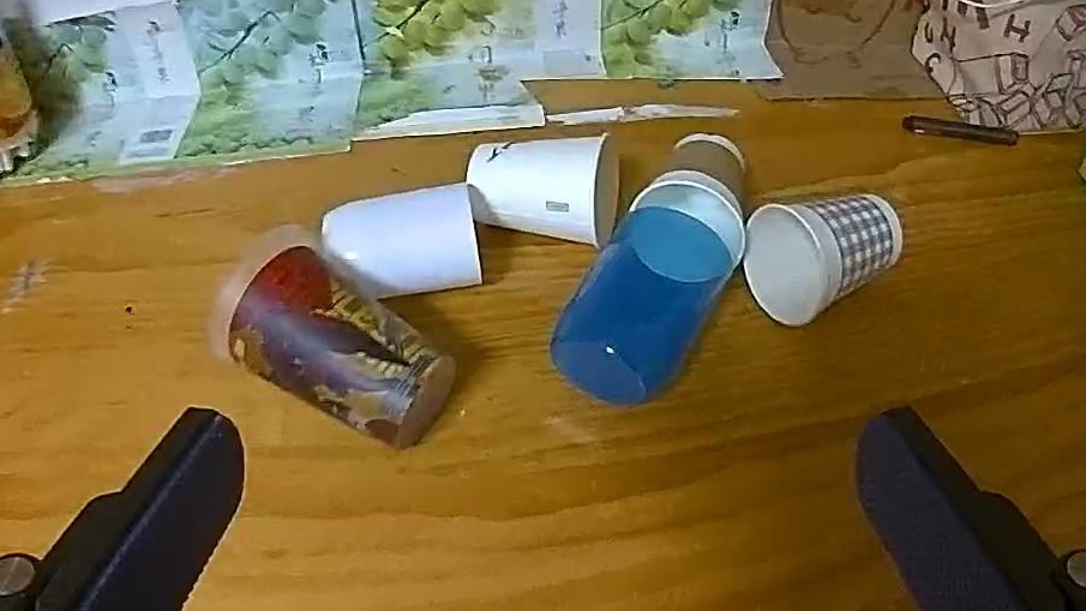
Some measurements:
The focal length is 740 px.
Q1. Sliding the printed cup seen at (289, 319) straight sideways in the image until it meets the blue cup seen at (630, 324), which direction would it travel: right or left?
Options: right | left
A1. right

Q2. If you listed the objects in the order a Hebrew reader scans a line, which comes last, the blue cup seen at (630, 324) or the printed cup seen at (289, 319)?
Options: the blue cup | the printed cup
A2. the printed cup

